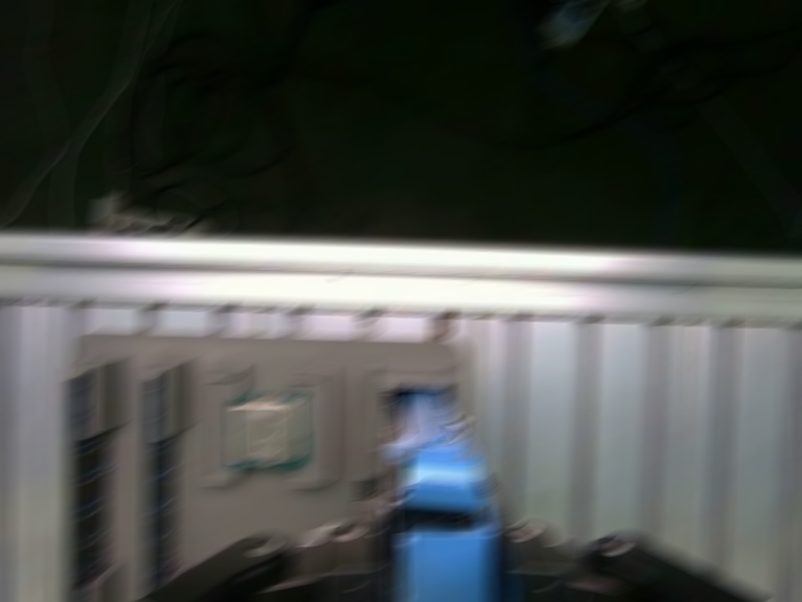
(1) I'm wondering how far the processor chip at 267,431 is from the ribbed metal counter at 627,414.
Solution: 195mm.
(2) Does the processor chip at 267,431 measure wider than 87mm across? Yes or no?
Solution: No.
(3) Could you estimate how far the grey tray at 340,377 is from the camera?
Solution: 262mm.
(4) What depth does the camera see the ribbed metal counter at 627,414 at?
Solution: 275mm.
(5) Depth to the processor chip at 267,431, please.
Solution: 251mm.
